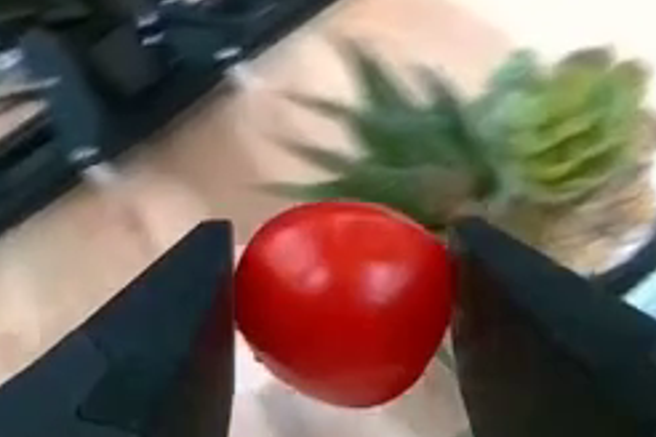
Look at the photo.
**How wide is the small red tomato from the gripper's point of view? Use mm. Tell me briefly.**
The real width of the small red tomato is roughly 24 millimetres.

